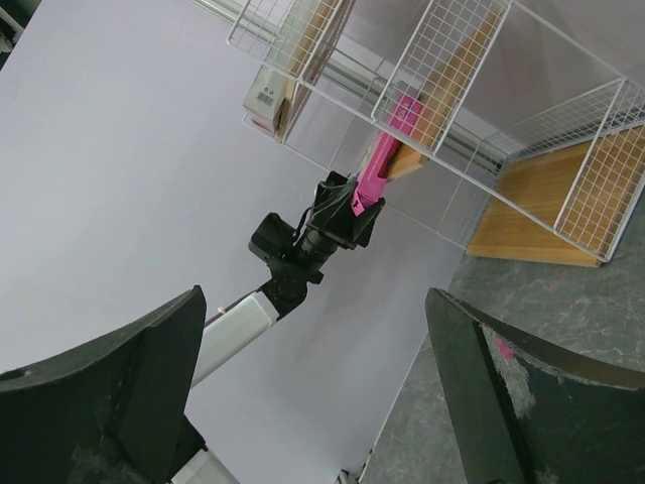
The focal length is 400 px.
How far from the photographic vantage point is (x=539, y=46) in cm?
51.1

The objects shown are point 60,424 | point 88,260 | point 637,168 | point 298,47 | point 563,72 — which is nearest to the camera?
point 60,424

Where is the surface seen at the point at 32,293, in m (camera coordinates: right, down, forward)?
(-0.531, 0.094, 0.718)

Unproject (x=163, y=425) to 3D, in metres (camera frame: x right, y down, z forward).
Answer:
(-0.043, 0.050, 0.108)

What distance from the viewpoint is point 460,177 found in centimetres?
83.8

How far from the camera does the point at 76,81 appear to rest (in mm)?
731

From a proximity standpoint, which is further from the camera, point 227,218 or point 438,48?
point 227,218

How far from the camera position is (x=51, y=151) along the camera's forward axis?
724 mm

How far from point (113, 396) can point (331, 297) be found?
72.6 centimetres

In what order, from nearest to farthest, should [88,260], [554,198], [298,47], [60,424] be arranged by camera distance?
1. [60,424]
2. [298,47]
3. [554,198]
4. [88,260]

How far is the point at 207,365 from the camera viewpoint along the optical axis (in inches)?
20.78

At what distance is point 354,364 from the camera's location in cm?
80.7

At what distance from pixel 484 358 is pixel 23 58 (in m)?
0.930

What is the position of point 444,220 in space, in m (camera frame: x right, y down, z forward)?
(0.260, -0.047, 0.823)

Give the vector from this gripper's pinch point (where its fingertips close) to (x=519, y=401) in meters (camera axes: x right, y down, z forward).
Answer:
(0.044, 0.013, -0.067)

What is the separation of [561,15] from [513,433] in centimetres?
54.0

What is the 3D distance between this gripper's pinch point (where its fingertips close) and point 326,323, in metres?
0.665

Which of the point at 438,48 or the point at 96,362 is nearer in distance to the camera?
the point at 96,362

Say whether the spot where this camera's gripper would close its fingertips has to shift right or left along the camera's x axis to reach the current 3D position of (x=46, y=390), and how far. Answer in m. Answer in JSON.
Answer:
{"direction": "left", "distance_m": 0.042}

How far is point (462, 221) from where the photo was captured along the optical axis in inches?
31.61

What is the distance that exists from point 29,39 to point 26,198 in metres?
0.292

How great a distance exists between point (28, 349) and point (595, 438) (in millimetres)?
892

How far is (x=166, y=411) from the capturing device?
110mm

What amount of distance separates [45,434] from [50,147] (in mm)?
831

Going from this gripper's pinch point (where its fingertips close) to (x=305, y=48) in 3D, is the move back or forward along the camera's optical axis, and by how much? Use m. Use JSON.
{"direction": "forward", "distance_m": 0.256}

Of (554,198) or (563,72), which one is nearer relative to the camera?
(563,72)

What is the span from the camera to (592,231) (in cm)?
46.9
